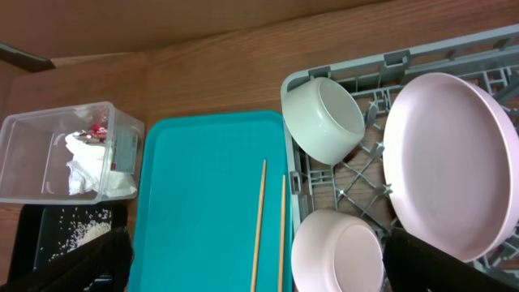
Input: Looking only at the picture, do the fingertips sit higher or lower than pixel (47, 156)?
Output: The fingertips are lower in the picture.
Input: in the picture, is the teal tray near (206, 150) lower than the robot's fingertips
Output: No.
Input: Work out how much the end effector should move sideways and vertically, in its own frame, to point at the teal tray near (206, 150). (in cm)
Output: To line the gripper up with the teal tray near (206, 150) in its own frame, it should move 9.9 centimeters to the left and 14.6 centimeters down.
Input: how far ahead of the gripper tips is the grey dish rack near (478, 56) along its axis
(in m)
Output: 0.277 meters forward.
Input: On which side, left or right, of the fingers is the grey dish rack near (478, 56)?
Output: It's right for the grey dish rack near (478, 56).
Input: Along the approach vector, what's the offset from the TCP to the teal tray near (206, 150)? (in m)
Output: About 0.378 meters along the axis.
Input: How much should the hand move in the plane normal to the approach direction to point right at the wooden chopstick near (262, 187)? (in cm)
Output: You'd move 0.7 centimeters to the right and 17.9 centimeters down.
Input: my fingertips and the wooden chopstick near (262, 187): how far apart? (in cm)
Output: Approximately 35.1 centimeters.
